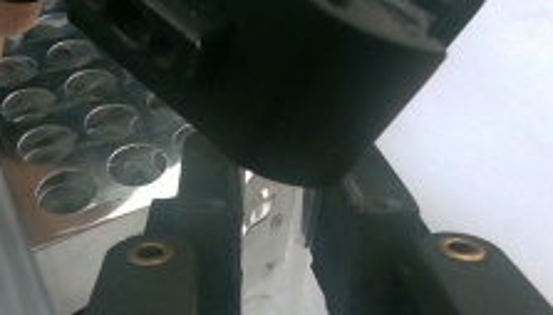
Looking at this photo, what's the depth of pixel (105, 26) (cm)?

Approximately 6.1 cm.

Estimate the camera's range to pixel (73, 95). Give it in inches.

Approximately 7.6 in.

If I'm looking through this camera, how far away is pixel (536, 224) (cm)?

Approximately 26.9 cm.

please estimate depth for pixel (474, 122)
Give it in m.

Approximately 0.320 m.

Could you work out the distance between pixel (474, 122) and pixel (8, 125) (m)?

Approximately 0.249 m.

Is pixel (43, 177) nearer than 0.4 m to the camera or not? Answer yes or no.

Yes.

